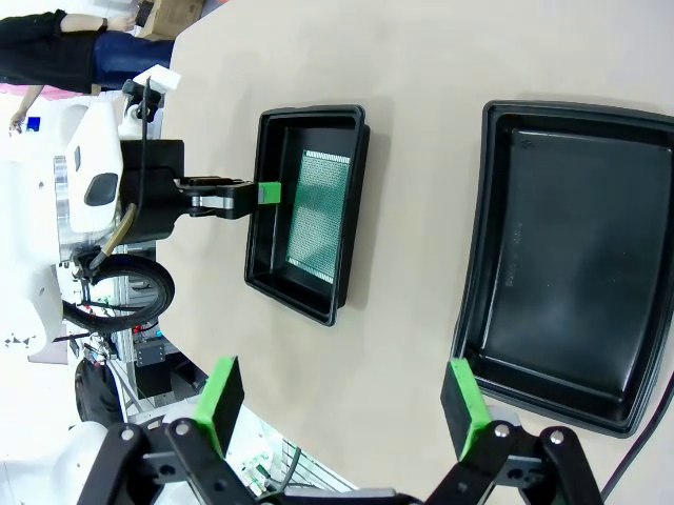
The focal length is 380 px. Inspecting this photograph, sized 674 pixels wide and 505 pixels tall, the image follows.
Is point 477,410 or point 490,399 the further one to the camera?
point 490,399

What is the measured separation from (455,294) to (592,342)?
109mm

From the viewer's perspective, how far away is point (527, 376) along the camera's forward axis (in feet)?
0.76

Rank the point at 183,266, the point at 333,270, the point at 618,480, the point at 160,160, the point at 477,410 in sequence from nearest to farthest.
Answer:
the point at 477,410, the point at 618,480, the point at 160,160, the point at 333,270, the point at 183,266

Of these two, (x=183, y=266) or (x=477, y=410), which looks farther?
(x=183, y=266)

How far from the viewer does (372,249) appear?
325 mm

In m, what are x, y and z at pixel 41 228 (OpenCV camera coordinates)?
(-0.206, -0.023, 0.205)

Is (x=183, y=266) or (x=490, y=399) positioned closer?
(x=490, y=399)

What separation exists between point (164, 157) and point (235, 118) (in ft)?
0.66

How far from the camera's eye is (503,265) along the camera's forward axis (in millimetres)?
243

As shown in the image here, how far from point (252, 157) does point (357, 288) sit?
0.21 m

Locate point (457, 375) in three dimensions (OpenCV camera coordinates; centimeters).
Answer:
(4.0, 3.7, 11.6)

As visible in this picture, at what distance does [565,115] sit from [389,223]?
0.17 m

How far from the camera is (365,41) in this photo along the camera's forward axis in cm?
30.6

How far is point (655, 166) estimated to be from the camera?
16.5 centimetres

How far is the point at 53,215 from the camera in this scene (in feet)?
0.68

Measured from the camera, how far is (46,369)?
2217 millimetres

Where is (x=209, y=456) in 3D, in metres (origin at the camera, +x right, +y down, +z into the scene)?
(-0.030, 0.046, 0.078)

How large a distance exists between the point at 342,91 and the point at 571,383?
1.022ft

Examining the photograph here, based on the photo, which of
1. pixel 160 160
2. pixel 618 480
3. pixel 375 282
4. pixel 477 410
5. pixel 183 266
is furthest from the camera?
pixel 183 266

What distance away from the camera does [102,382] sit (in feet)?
4.77

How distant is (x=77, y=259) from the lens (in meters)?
0.24

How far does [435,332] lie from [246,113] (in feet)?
1.12
